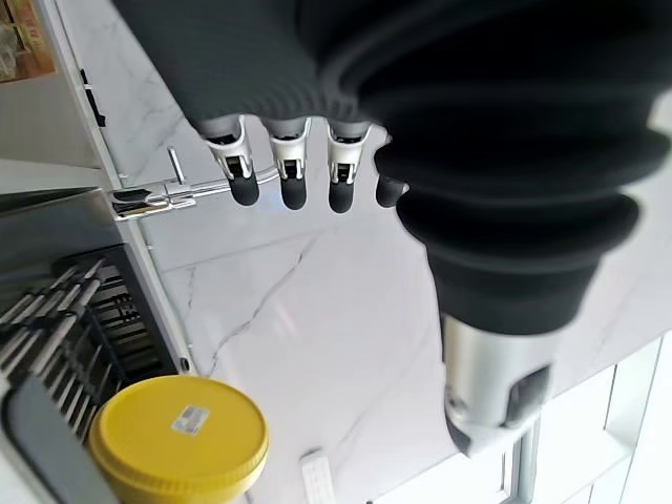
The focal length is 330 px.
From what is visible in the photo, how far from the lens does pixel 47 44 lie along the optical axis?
0.409m

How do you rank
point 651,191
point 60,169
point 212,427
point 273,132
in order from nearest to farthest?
1. point 273,132
2. point 60,169
3. point 212,427
4. point 651,191

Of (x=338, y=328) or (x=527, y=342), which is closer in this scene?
(x=527, y=342)

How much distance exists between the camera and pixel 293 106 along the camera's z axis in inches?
3.21

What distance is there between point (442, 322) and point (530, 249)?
0.120ft

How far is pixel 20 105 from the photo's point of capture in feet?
1.349

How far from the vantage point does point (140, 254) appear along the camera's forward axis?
0.515 metres

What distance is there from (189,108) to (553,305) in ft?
0.329

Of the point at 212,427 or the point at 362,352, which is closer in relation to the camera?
the point at 212,427

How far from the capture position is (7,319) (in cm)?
26.2

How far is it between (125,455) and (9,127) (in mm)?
429

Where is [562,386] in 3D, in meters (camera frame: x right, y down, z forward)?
(0.786, 0.419, 1.171)

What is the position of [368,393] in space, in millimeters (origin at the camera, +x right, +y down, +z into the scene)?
(72, 343, 908)

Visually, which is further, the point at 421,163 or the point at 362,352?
the point at 362,352

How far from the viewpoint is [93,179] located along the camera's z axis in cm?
40.7

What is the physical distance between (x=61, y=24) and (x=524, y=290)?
0.717m

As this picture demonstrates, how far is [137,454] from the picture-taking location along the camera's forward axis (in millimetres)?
313

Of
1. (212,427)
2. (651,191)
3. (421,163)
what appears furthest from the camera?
(651,191)

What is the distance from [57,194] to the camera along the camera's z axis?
14.92 inches

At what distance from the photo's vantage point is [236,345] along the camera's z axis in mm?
724

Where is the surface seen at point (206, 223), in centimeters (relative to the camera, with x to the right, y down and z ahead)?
(-26.4, -9.1, 63.7)

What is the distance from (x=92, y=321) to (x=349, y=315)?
516mm

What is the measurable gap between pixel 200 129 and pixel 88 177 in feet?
1.204
